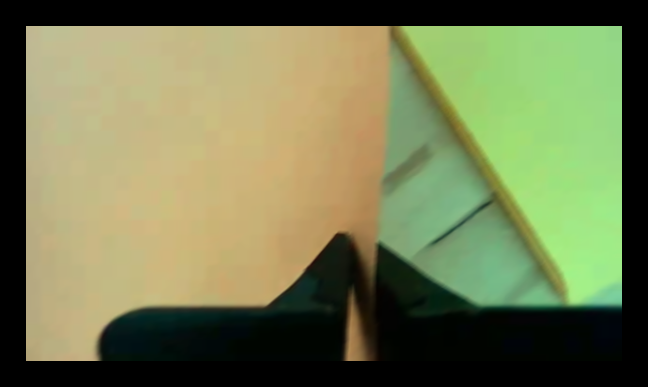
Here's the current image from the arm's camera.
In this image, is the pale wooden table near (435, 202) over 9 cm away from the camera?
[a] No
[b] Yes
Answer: b
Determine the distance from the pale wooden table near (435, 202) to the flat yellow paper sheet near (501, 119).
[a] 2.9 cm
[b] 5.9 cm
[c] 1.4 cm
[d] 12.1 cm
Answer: b
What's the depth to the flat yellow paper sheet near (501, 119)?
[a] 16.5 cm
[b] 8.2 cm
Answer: a
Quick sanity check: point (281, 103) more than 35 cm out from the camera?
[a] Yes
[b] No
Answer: b
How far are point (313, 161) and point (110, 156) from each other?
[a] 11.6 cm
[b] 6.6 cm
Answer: a
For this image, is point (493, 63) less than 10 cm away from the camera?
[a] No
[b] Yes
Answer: a
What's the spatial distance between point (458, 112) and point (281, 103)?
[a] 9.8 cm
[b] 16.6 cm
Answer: a
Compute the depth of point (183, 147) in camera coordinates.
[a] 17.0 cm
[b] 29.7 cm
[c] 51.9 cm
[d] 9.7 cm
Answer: a
